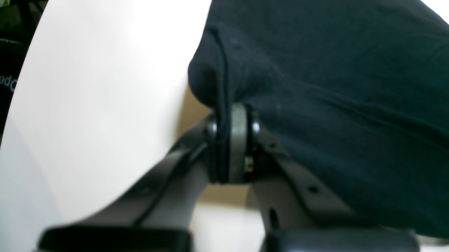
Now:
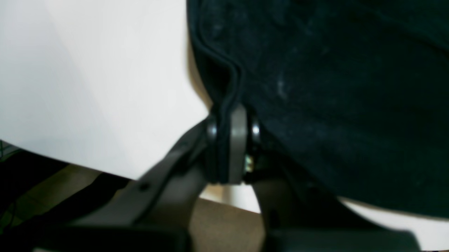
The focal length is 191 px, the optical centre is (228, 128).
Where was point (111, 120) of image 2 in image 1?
out of view
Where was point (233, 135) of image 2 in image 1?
moved
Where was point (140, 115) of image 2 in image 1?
out of view
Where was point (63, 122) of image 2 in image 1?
out of view
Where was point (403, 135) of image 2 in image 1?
out of view
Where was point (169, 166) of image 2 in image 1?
on the gripper
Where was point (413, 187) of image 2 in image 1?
out of view
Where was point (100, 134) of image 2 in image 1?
out of view
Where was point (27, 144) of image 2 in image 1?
out of view
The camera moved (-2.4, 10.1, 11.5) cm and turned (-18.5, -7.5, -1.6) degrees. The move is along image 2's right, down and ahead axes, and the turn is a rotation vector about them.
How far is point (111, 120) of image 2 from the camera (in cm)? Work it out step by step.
Same point in image 1: out of view, so can't triangulate
Depth by eye ≈ 13.8 cm
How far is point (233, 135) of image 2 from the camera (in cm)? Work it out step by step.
Same point in image 1: it moved, so can't triangulate
Depth by eye ≈ 9.4 cm
